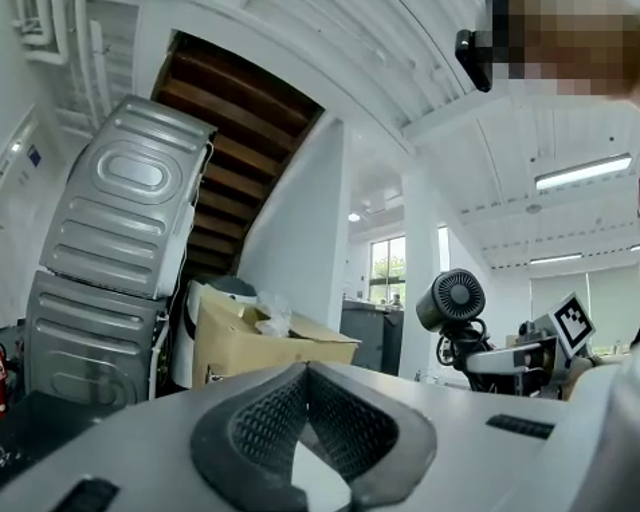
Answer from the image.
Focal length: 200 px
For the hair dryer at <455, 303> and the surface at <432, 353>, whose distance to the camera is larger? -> The surface at <432, 353> lies farther out.
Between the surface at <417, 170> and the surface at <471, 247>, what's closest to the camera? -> The surface at <417, 170> is nearer.
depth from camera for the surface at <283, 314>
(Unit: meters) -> 0.79 meters.
